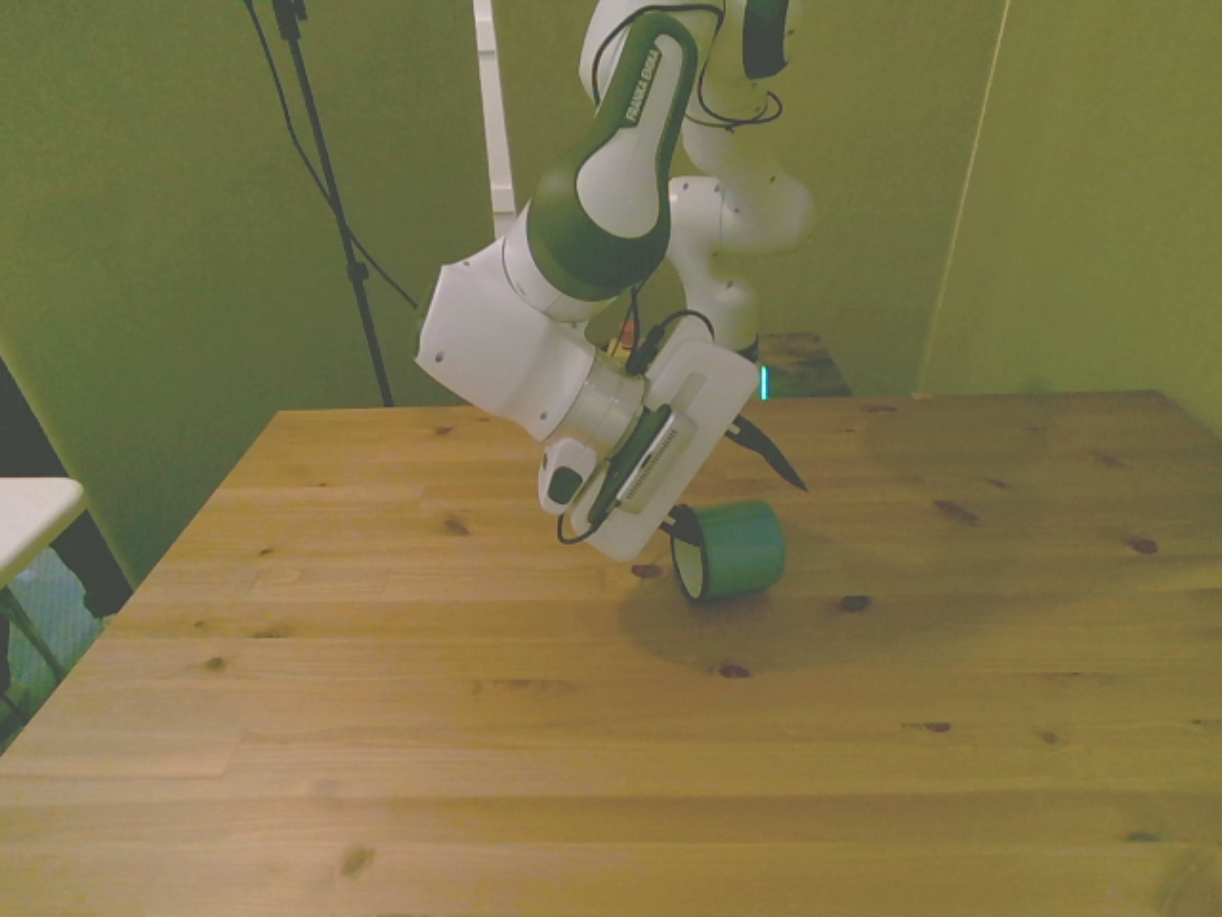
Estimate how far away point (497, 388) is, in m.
0.547
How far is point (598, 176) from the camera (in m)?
0.492
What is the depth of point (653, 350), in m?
0.590
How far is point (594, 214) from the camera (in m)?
0.486
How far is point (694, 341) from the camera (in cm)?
57.7
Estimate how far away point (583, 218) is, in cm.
48.5
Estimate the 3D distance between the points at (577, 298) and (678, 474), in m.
0.168
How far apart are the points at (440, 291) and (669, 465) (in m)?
0.224
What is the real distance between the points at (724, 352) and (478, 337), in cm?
19.0
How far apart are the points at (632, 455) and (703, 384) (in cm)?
8.0
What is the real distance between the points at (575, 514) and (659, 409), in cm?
10.9
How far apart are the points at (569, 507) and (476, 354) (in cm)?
14.8
